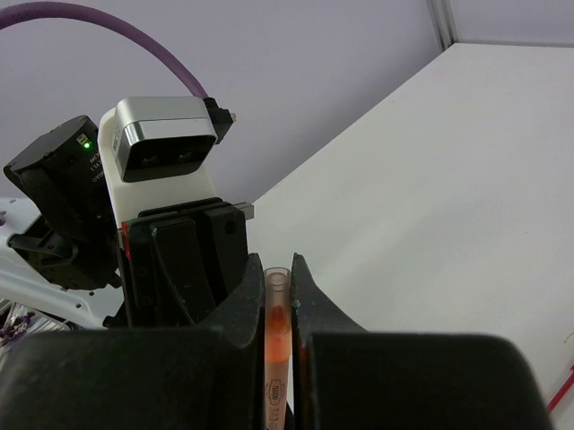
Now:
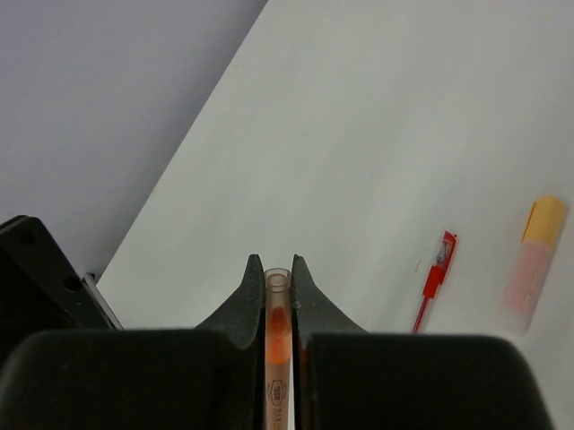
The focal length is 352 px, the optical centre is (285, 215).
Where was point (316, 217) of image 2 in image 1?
[448, 253]
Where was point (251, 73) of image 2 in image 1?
[408, 109]
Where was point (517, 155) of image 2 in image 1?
out of view
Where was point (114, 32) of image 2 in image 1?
[301, 41]
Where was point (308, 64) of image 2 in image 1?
[473, 114]
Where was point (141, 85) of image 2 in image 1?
[303, 91]
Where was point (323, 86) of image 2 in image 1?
[486, 137]
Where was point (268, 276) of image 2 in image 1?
on the gripper
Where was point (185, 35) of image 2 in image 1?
[356, 61]
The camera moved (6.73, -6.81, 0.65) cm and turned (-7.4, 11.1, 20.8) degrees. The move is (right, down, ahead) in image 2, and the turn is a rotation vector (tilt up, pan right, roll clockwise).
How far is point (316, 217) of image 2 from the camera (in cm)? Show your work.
Match in image 1: (448, 253)
Lens distortion: small
Without the rotation = (448, 253) rotated by (7.4, -11.1, -20.8) degrees = (368, 162)
Parallax in y = 162 − 217 = -55 px
Pixels from centre = 162 − 215 = -53 px
Depth = (focal length × move down − pixels from centre × move ahead) ÷ parallax = (352 × (-6.81) − (-53) × 0.65) ÷ (-55) = (-2397.12 − (-34.45)) ÷ (-55) = -2362.67 ÷ (-55) = 43.0 cm
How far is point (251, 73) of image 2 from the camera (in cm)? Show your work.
Match in image 1: (408, 109)
Lens distortion: small
Without the rotation = (408, 109) rotated by (7.4, -11.1, -20.8) degrees = (288, 37)
Parallax in x = 288 − 251 = 37 px
Pixels from centre = 288 − 285 = 3 px
Depth = (focal length × move right − pixels from centre × move ahead) ÷ parallax = (352 × 6.73 − 3 × 0.65) ÷ 37 = (2368.96 − 1.95) ÷ 37 = 2367.01 ÷ 37 = 64.0 cm
